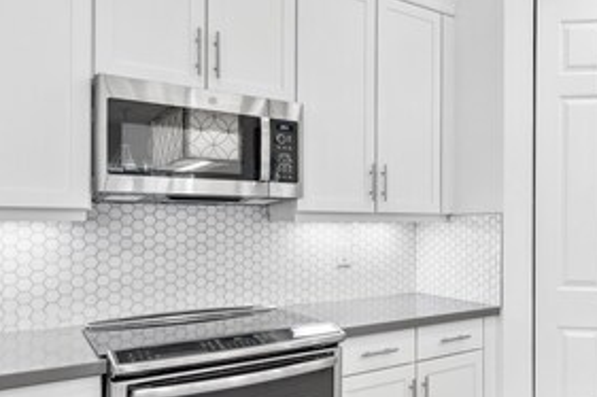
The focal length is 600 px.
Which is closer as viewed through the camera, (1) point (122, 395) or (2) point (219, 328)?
(1) point (122, 395)

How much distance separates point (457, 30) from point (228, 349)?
2.03 metres

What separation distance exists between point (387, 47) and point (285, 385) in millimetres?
1644

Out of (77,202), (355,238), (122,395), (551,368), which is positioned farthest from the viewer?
(355,238)

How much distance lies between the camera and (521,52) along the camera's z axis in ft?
8.98

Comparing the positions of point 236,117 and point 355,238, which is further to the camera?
point 355,238

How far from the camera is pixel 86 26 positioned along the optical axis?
2.24 m

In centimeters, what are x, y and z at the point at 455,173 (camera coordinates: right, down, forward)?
(82, -13, 303)

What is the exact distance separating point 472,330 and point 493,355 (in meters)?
0.17

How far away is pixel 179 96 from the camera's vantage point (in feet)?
7.49

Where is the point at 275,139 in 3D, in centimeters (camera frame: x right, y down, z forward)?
(-7, -23, 247)

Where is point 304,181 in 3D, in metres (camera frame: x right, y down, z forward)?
(0.05, -0.07, 2.63)

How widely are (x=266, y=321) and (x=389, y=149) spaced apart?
3.33 feet

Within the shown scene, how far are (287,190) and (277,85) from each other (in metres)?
0.44

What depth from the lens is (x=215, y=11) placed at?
2.45 metres

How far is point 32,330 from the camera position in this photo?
7.79 ft

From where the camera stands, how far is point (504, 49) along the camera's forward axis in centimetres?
274

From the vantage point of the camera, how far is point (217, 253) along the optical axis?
2.74 m

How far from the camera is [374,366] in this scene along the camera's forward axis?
2441 mm

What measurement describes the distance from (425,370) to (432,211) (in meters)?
0.81

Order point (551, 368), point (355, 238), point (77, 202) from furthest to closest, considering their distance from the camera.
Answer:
point (355, 238)
point (551, 368)
point (77, 202)

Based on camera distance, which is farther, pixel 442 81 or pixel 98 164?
pixel 442 81

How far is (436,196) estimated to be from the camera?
9.80 feet
